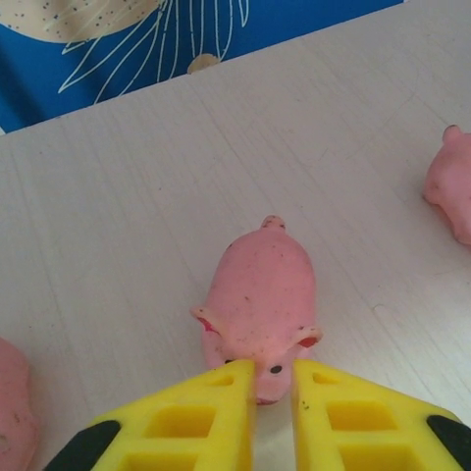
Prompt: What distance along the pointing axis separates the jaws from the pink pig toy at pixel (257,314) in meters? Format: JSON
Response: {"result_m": 0.009}

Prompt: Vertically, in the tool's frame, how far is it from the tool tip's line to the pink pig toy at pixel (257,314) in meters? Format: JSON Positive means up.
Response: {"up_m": 0.012}

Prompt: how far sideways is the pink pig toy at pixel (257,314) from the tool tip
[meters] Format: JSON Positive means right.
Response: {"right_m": -0.004}

